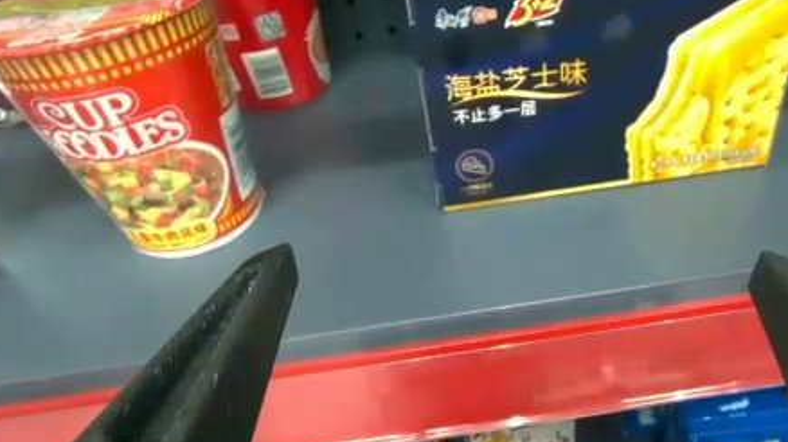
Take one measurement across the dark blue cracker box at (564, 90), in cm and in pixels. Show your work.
Physical size ~ 16.6 cm
Opposite edges: (420, 90), (787, 90)
Size in pixels = 787 - 420 = 367 px
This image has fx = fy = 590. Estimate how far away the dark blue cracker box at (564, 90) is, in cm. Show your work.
Depth = focal length * physical size / size in pixels = 590 * 16.6 / 367 = 26.7 cm
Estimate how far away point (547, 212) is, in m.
0.28
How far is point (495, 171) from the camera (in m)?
0.27
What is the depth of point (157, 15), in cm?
21.0
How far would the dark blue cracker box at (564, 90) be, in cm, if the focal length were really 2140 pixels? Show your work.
Depth = focal length * physical size / size in pixels = 2140 * 16.6 / 367 = 96.8 cm
